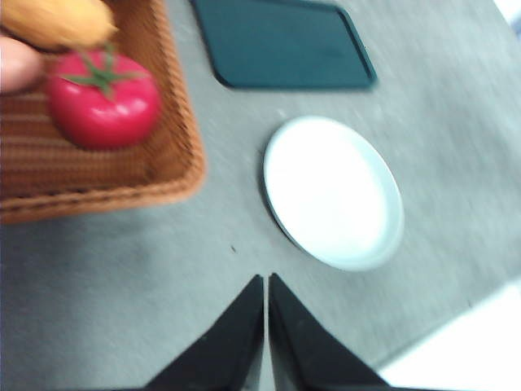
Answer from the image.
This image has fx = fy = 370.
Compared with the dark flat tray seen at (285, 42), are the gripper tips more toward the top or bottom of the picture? Bottom.
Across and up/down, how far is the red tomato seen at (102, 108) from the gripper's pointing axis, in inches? left 4.7; up 1.4
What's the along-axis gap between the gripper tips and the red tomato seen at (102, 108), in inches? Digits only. 6.7
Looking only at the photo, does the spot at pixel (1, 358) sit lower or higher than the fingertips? Lower.
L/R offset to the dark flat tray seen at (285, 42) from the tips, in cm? right 2.4
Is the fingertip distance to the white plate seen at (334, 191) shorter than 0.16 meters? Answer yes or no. No.
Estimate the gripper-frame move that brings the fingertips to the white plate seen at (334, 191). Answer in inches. right 3.1; down 3.0; forward 12.0
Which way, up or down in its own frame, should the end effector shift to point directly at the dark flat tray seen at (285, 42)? up
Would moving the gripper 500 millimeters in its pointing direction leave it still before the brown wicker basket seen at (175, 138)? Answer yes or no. No.
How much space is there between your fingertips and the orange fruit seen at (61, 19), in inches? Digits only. 11.7
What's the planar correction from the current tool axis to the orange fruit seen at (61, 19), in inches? left 6.6; up 3.9
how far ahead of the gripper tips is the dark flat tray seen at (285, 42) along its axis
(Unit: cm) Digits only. 44.0
